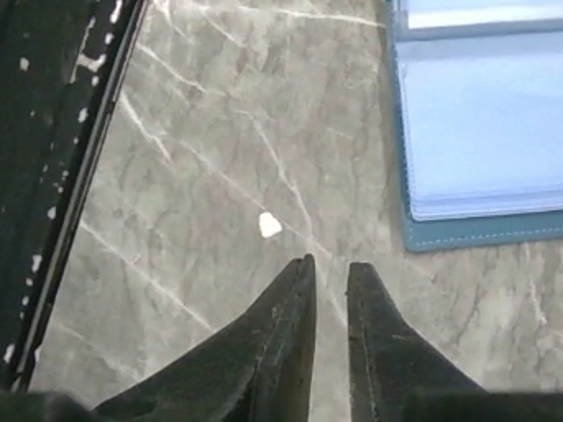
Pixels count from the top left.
The depth at the surface at (186, 183) is 29 cm.
The distance between the lens and the surface at (74, 412) is 4 cm.
From the lens, the surface at (388, 130) is about 29 cm away.
Along the camera's viewing axis, the surface at (140, 102) is 29 cm out.
In this image, the depth of the surface at (558, 279) is roughly 29 cm.
The estimated depth of the surface at (100, 104) from the camera is 29 cm.
